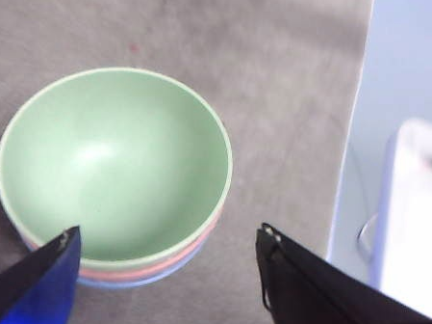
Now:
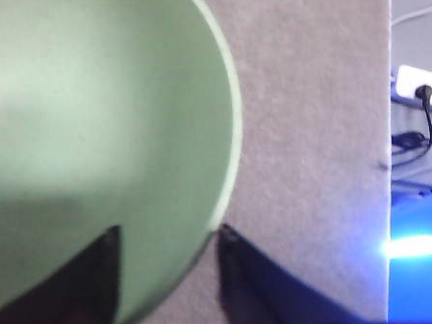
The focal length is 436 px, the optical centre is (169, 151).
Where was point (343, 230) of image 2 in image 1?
hidden
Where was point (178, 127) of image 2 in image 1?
[198, 187]
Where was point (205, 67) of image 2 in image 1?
[220, 155]
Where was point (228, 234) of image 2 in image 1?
on the gripper
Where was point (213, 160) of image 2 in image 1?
[215, 197]
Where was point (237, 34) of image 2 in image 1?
[241, 162]
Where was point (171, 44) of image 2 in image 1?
[204, 144]
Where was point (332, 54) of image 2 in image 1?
[299, 189]
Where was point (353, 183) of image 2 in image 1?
hidden
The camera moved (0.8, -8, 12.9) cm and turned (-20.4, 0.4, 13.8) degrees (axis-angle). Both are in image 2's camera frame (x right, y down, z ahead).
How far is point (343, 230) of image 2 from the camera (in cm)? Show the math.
Same point in image 1: hidden, so can't triangulate
Depth ≈ 25.1 cm
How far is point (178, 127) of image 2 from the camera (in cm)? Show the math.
Same point in image 1: (198, 187)
Lens distortion: small
Without the rotation = (198, 187) rotated by (20.4, -0.4, -13.8) degrees = (185, 22)
Disparity in y = 22 - 127 = -105 px
Pixels from centre = 22 - 151 = -129 px
Depth = (focal length · move down - pixels from centre · move ahead) / disparity = (436 · (-8) - (-129) · 12.9) / (-105) = (-3488 - (-1664.1)) / (-105) = -1823.9 / (-105) = 17.4 cm
